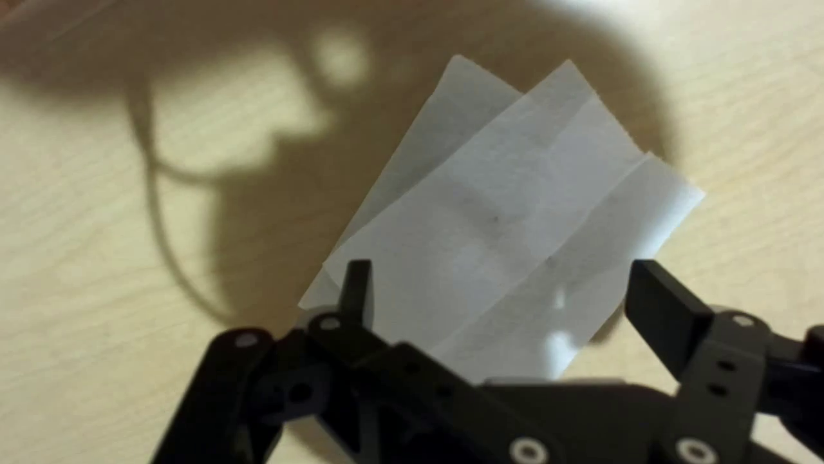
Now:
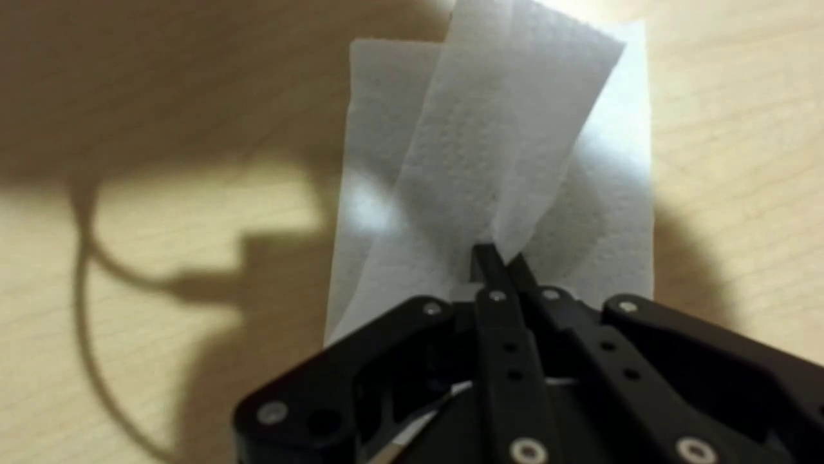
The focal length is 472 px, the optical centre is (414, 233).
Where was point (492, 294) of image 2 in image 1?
on the gripper
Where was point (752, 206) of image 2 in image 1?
out of view
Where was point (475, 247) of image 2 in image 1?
moved
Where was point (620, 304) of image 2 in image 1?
on the gripper
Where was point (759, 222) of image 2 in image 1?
out of view
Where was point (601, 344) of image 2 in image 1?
on the gripper
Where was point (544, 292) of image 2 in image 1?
on the gripper
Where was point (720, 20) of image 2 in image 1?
out of view
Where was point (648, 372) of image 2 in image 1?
on the gripper
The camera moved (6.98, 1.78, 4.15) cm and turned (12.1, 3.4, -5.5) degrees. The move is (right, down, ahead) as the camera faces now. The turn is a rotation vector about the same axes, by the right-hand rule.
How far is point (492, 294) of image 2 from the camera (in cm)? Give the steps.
Match in image 1: it moves with the camera, so can't triangulate
Estimated depth ≈ 13.0 cm
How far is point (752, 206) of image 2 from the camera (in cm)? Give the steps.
Match in image 1: out of view, so can't triangulate
Estimated depth ≈ 16.6 cm
